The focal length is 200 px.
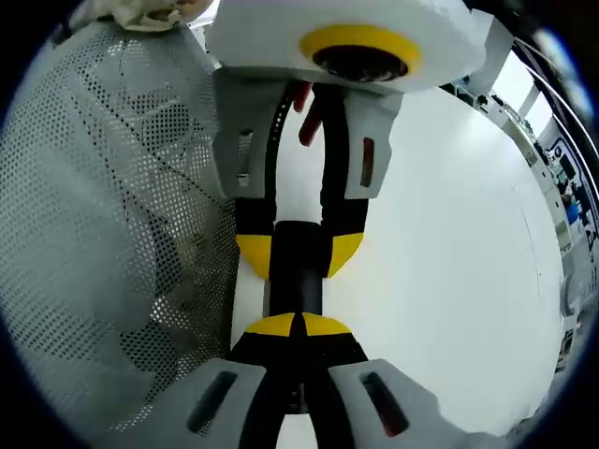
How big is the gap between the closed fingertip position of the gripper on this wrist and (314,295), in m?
0.008

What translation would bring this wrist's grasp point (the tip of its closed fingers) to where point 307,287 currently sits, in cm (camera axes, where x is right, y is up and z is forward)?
(-0.5, 1.1, 0.6)

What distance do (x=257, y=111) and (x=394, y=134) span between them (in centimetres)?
25.4

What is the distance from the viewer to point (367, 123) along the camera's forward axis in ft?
0.264

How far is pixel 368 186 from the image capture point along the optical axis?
0.101 meters

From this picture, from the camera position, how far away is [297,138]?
0.221 m

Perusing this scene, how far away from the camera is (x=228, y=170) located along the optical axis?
89 millimetres

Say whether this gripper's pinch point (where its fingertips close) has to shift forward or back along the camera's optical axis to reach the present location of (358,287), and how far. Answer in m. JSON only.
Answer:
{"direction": "forward", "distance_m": 0.024}

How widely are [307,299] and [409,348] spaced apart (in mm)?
108

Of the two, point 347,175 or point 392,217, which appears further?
point 392,217

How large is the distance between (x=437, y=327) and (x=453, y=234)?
0.365 ft

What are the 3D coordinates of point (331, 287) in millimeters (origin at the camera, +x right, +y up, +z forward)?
(27, -50, 151)

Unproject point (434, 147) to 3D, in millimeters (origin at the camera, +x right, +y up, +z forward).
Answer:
(228, 129, 251)

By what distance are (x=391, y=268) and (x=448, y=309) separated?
0.278 ft

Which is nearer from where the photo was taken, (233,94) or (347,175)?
(233,94)

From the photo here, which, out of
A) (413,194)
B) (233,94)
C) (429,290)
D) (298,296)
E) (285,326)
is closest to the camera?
(233,94)

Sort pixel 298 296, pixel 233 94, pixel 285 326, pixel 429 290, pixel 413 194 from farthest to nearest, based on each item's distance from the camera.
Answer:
pixel 413 194
pixel 429 290
pixel 298 296
pixel 285 326
pixel 233 94

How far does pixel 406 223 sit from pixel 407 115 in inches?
9.69

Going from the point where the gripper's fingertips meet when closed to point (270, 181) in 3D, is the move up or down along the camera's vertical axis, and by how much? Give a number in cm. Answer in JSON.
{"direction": "up", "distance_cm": 7.8}

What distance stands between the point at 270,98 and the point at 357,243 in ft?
0.320

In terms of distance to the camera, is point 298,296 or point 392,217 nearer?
point 298,296

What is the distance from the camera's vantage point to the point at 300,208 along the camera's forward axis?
0.589ft

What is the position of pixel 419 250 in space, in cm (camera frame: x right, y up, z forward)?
(12.2, -2.5, 17.0)

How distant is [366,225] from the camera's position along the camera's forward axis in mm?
177

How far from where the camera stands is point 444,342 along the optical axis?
12.8cm

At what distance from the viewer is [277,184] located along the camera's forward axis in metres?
0.189

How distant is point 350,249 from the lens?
0.124 metres
